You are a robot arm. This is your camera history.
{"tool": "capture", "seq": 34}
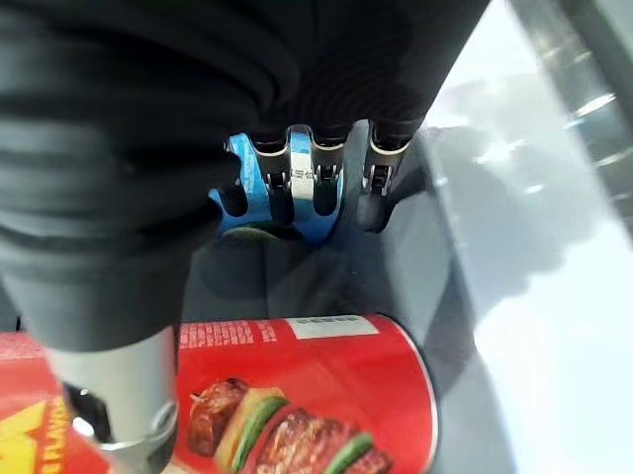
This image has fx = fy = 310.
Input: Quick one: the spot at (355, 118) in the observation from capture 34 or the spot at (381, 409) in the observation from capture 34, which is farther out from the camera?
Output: spot at (381, 409) in the observation from capture 34
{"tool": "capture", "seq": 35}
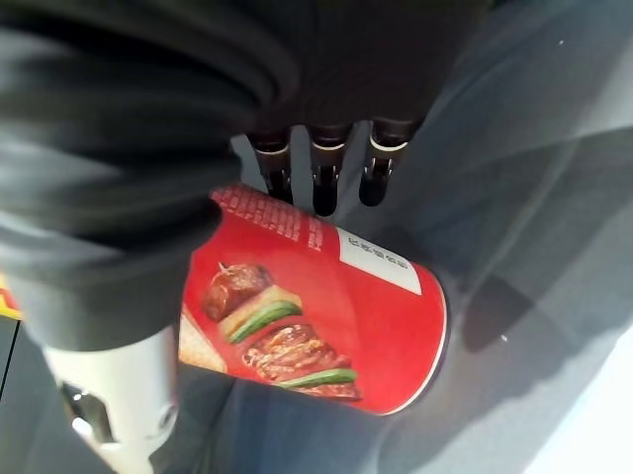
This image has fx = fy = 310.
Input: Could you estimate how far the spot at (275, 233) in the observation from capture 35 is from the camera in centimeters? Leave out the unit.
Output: 10.4
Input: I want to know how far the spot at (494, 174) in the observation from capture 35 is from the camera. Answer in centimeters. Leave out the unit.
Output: 13.0
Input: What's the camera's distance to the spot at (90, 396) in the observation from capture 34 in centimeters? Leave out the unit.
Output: 6.3
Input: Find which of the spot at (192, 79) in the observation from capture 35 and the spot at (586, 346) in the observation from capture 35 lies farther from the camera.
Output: spot at (586, 346) in the observation from capture 35
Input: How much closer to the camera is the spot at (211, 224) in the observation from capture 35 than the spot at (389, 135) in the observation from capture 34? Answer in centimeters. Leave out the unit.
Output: 3.6
